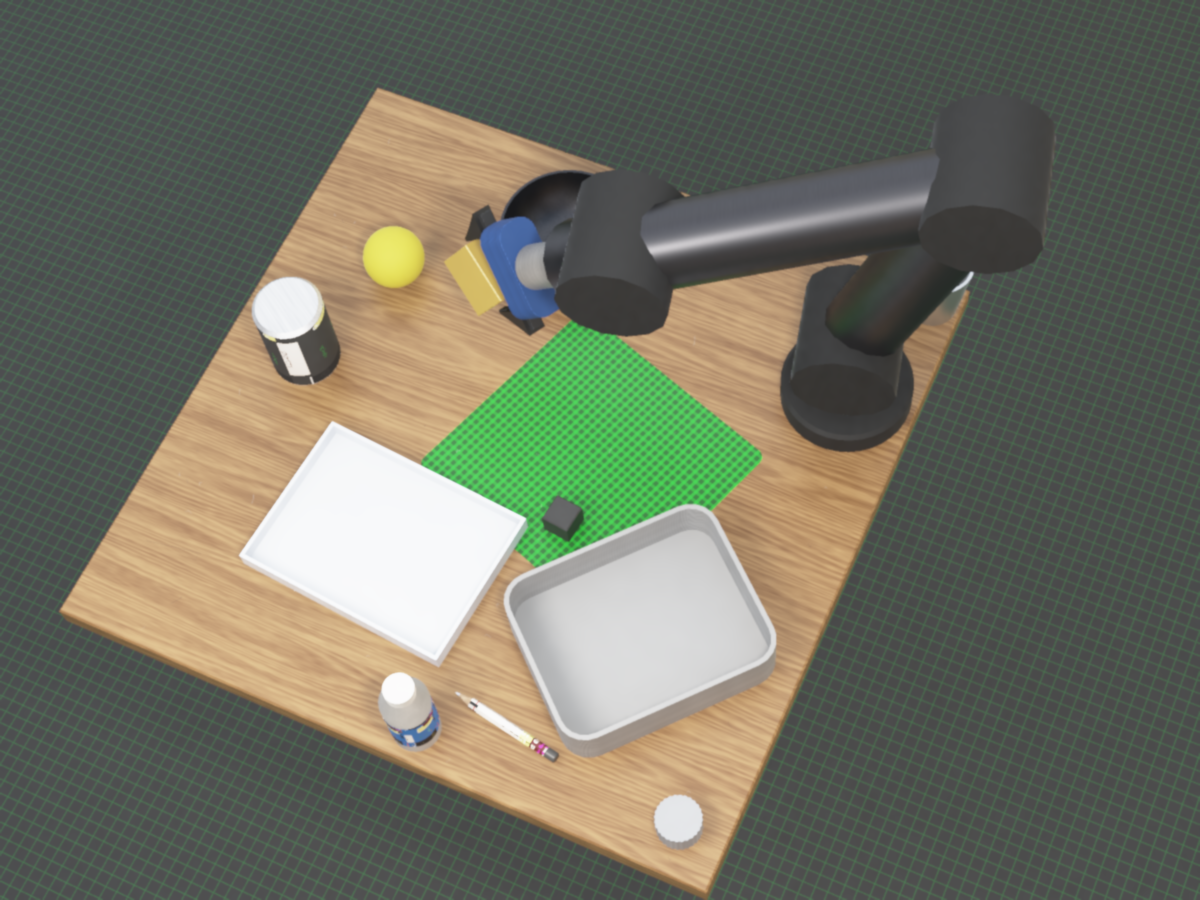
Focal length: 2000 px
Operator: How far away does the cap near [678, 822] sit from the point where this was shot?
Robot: 1.88 m
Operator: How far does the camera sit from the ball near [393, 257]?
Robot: 2.14 m
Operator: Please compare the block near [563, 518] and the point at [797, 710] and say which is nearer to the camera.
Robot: The block near [563, 518]
